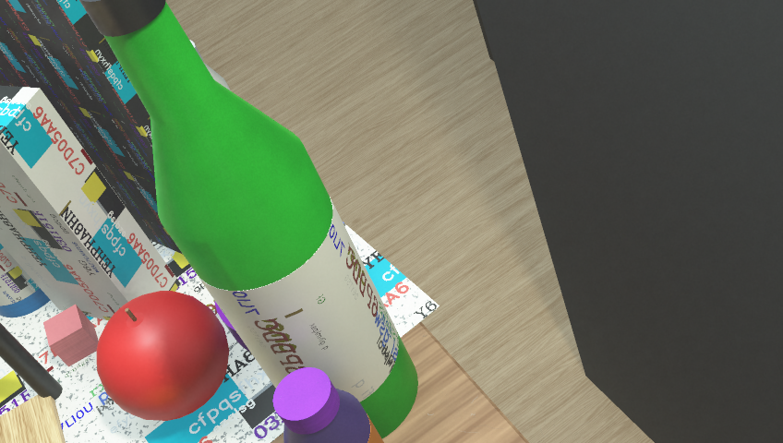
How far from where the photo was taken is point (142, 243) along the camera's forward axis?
26.21 inches

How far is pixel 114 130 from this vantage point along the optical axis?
0.62 meters

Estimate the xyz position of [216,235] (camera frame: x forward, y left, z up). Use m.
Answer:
(0.438, 0.078, -0.006)

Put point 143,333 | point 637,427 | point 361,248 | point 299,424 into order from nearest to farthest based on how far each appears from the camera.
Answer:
point 299,424, point 143,333, point 361,248, point 637,427

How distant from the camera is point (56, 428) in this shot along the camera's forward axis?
0.64 metres

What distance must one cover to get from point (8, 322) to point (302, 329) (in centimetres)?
34.5

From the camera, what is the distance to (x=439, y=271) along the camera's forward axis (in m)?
1.87

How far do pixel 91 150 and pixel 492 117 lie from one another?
1519 mm

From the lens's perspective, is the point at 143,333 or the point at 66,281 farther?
the point at 66,281

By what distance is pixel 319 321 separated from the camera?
48.9cm

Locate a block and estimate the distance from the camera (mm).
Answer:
(71, 335), 668 mm

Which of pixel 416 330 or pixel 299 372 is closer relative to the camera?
pixel 299 372

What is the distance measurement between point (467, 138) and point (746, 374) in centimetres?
111.7

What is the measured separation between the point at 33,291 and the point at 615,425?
1060mm

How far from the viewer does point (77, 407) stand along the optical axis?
2.148 feet

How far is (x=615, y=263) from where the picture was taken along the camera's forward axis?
1.20m

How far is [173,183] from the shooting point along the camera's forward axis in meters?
0.43

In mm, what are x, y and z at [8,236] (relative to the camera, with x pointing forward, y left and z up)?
(657, 255, -10)
